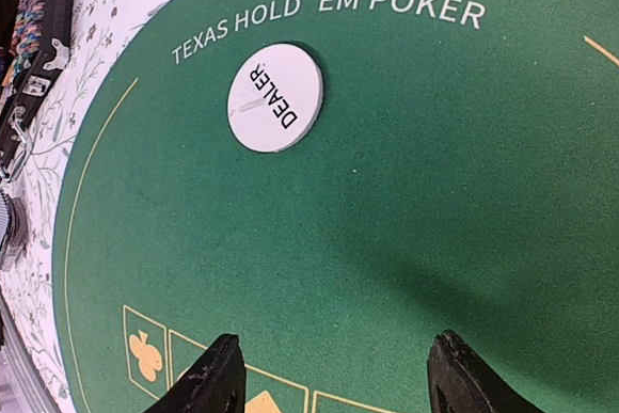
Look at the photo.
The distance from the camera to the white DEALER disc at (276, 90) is 14.8 cm.
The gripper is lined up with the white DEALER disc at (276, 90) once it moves 2.4 cm left and 5.2 cm up.
